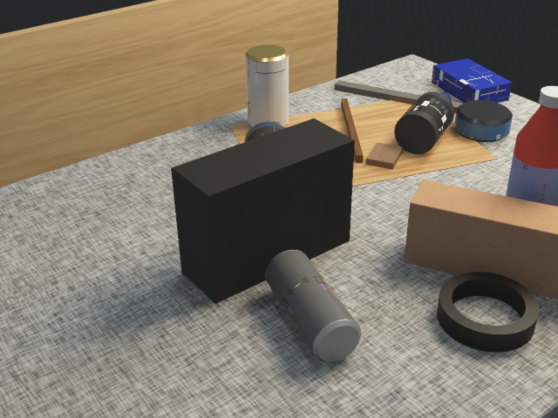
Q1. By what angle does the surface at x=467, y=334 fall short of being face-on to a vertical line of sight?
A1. 90 deg.

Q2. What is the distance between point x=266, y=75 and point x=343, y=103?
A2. 0.171 meters.

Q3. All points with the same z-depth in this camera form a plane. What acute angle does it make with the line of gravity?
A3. 33 deg.

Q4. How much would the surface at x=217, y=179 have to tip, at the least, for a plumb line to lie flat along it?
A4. 90 deg.

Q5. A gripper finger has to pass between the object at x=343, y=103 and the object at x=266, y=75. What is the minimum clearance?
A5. 0.091 meters.

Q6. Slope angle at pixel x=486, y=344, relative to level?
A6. 90 deg.

